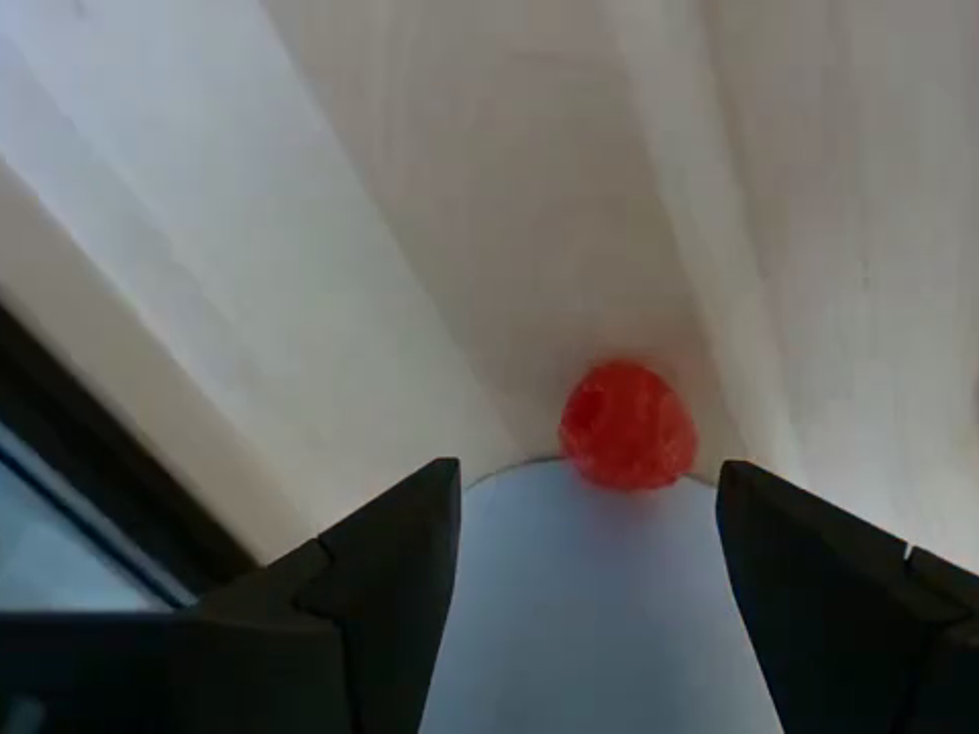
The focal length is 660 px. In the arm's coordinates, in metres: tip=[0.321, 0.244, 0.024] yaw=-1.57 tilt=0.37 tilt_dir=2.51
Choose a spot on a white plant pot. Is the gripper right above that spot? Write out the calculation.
White plant pot: pixel (578, 592)
Spot straight below the gripper: (608, 429)
Gap right in the picture ~ -0.001 m
Gap up in the picture ~ -0.025 m
Picture right, in the arm's axes = (cos(yaw), sin(yaw)) = (cos(-1.57), sin(-1.57)) = (0.001, -1.000)
Picture up, in the arm's axes = (-sin(yaw), cos(yaw)) = (1.000, 0.001)
Move = gap right * picture right + gap up * picture up = -0.001 * (0.001, -1.000) + (-0.025) * (1.000, 0.001) = (-0.025, 0.001) m
Target = tip + move = (0.321, 0.244) + (-0.025, 0.001) = (0.296, 0.245) m
Length of the move = sqrt((-0.025)**2 + 0.001**2) = 0.025 m
Lined up (within 0.02 m)? 0.025 >= 0.02, so no
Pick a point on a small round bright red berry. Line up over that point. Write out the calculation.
Small round bright red berry: pixel (629, 427)
Spot straight below the gripper: (608, 429)
Gap right in the picture ~ 0.004 m
Gap up in the picture ~ 0.000 m
Picture right, in the arm's axes = (cos(yaw), sin(yaw)) = (cos(-1.57), sin(-1.57)) = (0.001, -1.000)
Picture up, in the arm's axes = (-sin(yaw), cos(yaw)) = (1.000, 0.001)
Move = gap right * picture right + gap up * picture up = 0.004 * (0.001, -1.000) + 0.000 * (1.000, 0.001) = (0.000, -0.004) m
Target = tip + move = (0.321, 0.244) + (0.000, -0.004) = (0.321, 0.240) m
Length of the move = sqrt(0.000**2 + (-0.004)**2) = 0.004 m
Lined up to begin with (within 0.02 m)? 0.004 < 0.02, so yes
